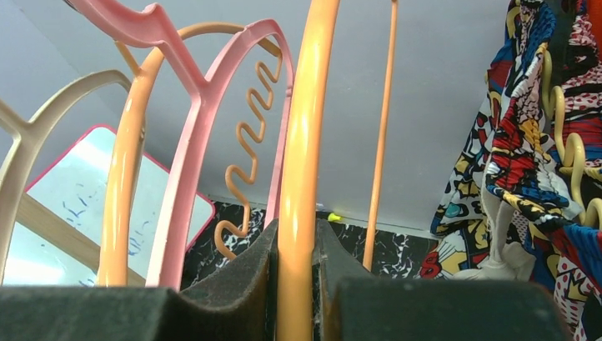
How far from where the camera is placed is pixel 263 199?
2.689 ft

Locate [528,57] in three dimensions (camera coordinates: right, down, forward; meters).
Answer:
(0.147, -0.073, 0.228)

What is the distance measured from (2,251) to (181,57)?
154mm

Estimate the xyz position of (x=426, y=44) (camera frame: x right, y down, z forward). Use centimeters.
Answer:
(14.3, -14.3, 40.9)

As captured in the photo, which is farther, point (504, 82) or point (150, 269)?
point (504, 82)

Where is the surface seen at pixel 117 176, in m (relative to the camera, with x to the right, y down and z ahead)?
(-0.083, 0.003, 0.168)

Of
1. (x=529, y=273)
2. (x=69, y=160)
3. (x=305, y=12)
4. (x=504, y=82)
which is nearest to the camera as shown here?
(x=529, y=273)

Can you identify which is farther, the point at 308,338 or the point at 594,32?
the point at 594,32

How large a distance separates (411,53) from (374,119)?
0.390 ft

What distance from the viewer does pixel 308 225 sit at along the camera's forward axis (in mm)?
106

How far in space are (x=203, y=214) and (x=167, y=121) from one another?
21.0 cm

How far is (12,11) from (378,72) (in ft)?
2.164

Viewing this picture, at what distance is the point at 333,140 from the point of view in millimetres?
594

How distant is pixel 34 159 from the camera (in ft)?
0.883

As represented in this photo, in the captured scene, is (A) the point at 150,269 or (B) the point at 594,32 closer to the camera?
(A) the point at 150,269

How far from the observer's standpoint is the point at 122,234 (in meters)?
0.159

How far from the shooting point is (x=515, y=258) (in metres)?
0.216

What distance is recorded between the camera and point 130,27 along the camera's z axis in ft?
0.554

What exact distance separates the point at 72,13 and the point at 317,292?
0.733m

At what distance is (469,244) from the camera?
54.3cm

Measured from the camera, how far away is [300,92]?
11.9 cm

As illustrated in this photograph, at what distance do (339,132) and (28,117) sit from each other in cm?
58.7

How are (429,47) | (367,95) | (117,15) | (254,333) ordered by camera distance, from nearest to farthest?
(254,333), (117,15), (429,47), (367,95)
